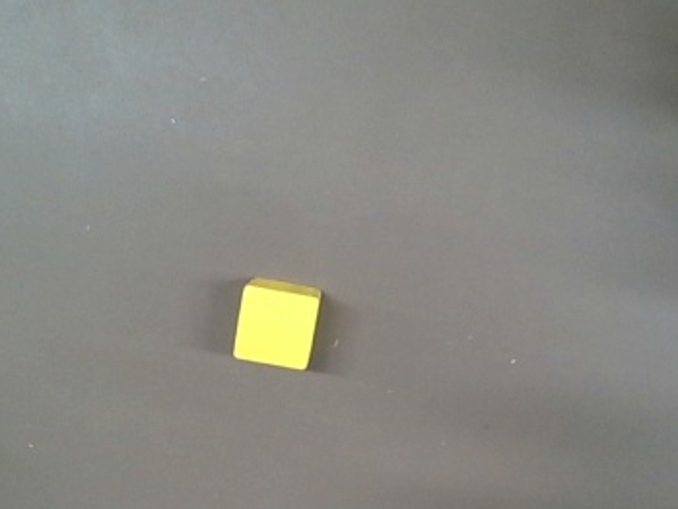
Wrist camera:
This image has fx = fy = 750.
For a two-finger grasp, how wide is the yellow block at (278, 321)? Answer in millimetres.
About 50 millimetres, judging by the image.
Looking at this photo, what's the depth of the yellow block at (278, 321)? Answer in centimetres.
49 centimetres, roughly.
